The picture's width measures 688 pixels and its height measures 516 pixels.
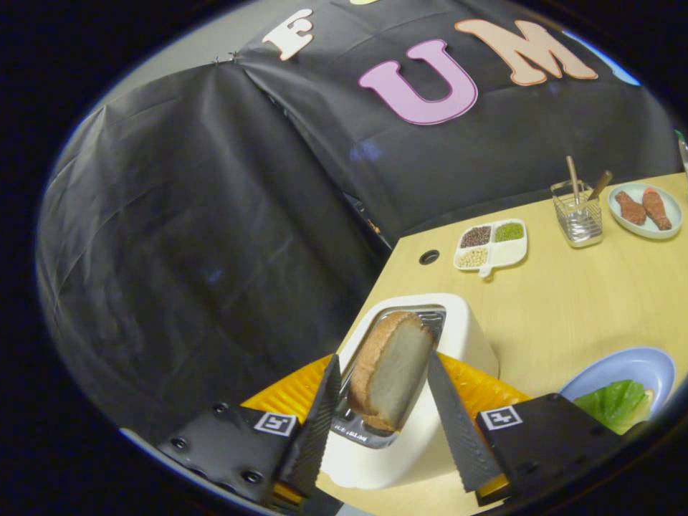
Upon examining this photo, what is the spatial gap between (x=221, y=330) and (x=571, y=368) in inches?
26.69

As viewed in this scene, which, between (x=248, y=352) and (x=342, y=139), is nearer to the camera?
(x=248, y=352)

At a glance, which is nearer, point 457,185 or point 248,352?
point 248,352

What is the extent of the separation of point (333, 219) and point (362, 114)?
0.43 m

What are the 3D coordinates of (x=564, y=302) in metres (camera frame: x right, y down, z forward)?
(0.321, 0.075, 0.226)

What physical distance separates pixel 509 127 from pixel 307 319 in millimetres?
863

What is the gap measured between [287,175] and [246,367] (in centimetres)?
63.7

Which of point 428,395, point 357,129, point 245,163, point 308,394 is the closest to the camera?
point 308,394

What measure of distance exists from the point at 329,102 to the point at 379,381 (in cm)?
87.9

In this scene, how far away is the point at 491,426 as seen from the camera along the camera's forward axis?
45mm

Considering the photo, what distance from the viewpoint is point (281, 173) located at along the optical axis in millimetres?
673

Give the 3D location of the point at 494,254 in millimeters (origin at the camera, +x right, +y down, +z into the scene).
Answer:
(300, -12, 403)

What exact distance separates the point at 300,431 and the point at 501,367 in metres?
0.30

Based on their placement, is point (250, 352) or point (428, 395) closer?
point (428, 395)

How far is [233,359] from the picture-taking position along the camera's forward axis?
493mm

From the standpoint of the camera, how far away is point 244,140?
60.0 centimetres

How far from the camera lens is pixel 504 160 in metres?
0.52

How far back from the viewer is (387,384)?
0.369ft

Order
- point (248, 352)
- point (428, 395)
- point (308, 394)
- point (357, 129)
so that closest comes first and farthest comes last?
point (308, 394) → point (428, 395) → point (248, 352) → point (357, 129)

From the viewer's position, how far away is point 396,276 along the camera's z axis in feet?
1.95

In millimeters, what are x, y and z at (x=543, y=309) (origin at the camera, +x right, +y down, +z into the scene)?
(293, 88, 248)

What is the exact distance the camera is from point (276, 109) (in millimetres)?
671

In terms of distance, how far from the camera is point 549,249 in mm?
321
